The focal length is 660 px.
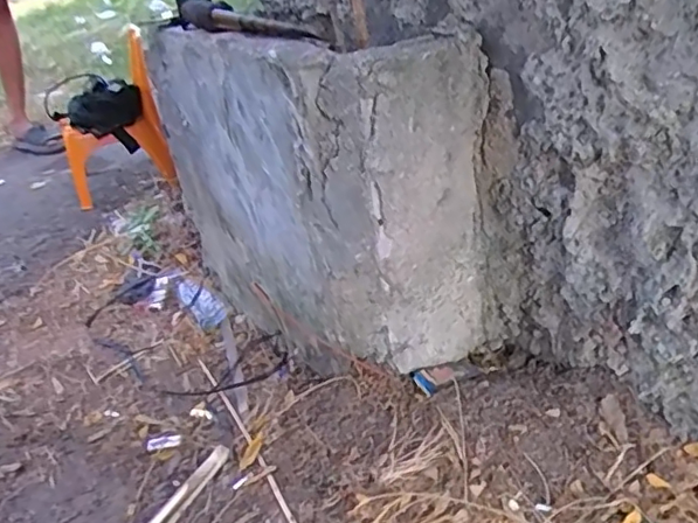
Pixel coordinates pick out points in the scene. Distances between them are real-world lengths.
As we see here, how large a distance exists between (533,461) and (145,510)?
609mm

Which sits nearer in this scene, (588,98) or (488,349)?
(588,98)

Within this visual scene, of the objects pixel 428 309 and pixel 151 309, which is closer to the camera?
pixel 428 309

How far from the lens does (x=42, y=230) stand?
1.84 m

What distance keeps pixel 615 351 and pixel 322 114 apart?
55.8 cm

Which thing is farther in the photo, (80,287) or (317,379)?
(80,287)

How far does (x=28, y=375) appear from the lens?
1407 millimetres

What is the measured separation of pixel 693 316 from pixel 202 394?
2.850 ft

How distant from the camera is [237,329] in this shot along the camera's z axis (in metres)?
1.43

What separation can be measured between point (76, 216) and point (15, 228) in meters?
0.16

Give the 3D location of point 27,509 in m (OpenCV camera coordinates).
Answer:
(-0.529, 0.410, 1.118)

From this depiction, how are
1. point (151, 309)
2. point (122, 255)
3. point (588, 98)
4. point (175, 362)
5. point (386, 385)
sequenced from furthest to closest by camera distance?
point (122, 255), point (151, 309), point (175, 362), point (386, 385), point (588, 98)

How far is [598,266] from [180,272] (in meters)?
1.01

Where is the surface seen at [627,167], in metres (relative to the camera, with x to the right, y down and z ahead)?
(0.361, -0.122, 0.833)

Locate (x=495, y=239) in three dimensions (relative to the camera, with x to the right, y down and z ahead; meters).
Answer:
(0.242, -0.036, 1.077)

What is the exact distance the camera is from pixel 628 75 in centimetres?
77.2

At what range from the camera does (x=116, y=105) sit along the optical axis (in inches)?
68.85

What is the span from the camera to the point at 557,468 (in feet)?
3.03

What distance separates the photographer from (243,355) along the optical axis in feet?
4.37

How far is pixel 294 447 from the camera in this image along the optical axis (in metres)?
1.08

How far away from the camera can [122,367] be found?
136.5cm

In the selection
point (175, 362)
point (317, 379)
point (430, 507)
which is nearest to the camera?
point (430, 507)

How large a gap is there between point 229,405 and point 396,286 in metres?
0.42
